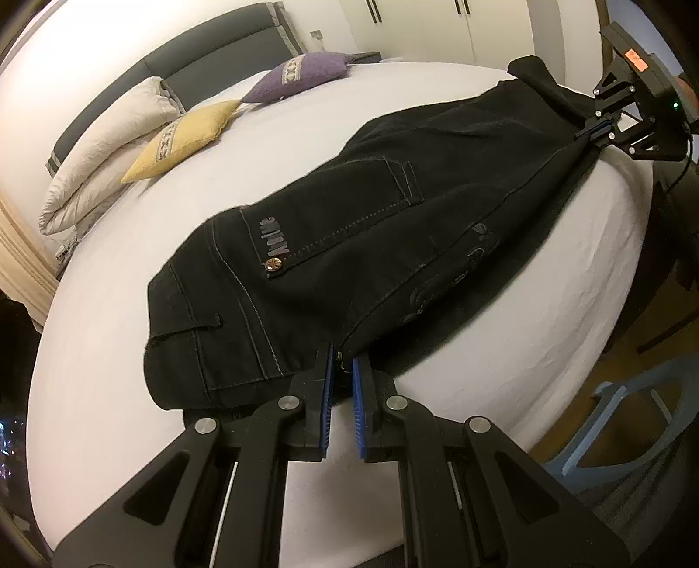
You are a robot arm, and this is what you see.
the surface at <187, 79> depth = 1285 mm
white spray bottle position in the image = can't see any white spray bottle
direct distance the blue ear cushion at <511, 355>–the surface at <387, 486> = not in frame
pixel of the white bed = <130, 349>
the yellow cushion distance from lens = 703 mm
purple cushion position in the image = <302, 74>
